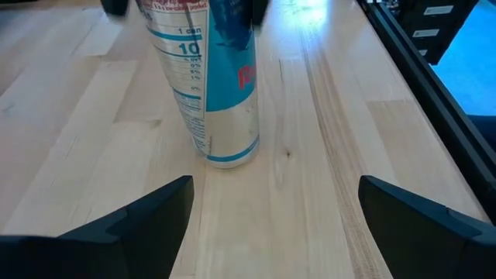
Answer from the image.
Give me the in-plane correction for aiming the gripper at the can at pixel (200, 31).
1. 3 centimetres to the right, then 6 centimetres down 2. 3 centimetres to the left, then 6 centimetres up 3. 3 centimetres to the right, then 6 centimetres up 4. 3 centimetres to the left, then 6 centimetres down
2. 3 centimetres to the left, then 6 centimetres up

Does the end effector need a leftward or rightward shift to align with the black metal frame rail at pixel (473, 153)?
1. right 2. left
1. right

If the hand keeps moving straight where it points, how far until the fingertips are level with the can at pixel (200, 31)? No need to be exact.
2 centimetres

